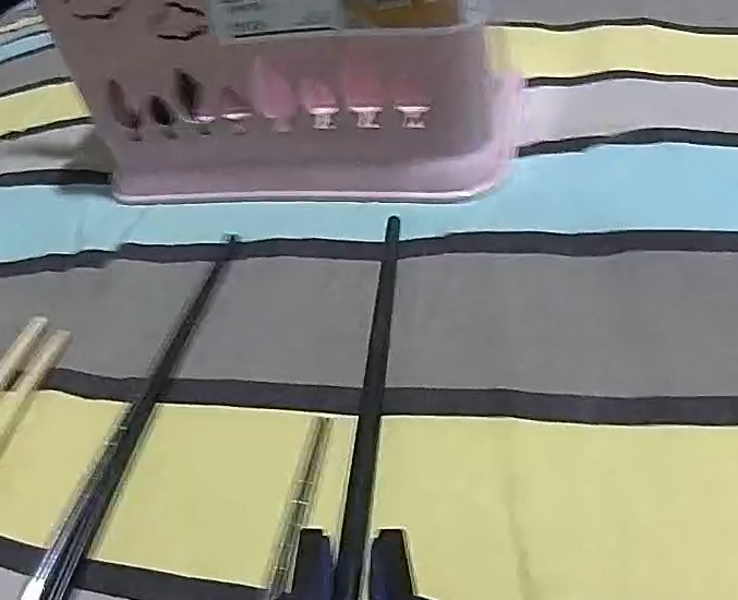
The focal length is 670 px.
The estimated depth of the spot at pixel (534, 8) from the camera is 12 in.
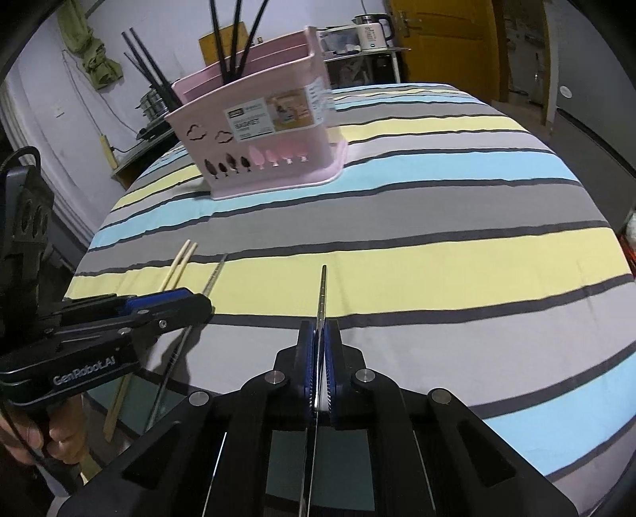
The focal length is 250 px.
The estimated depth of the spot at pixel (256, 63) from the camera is 6 in.
